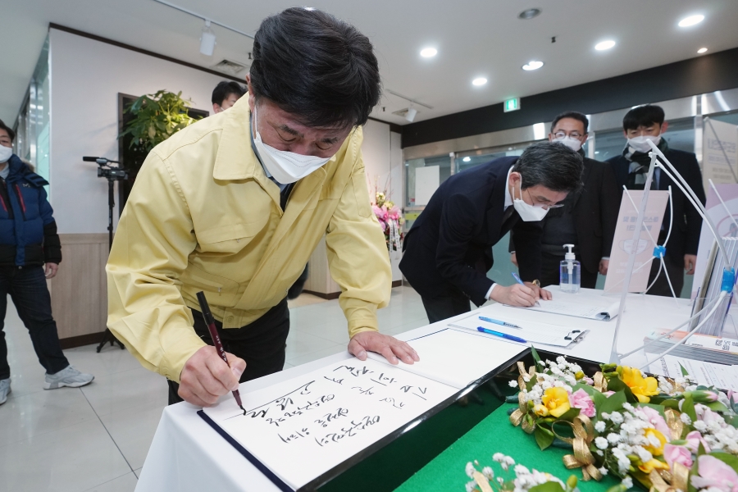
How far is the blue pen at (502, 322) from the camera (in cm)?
111.6
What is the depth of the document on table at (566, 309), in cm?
130.6
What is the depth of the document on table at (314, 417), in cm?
56.8
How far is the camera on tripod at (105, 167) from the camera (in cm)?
294.5
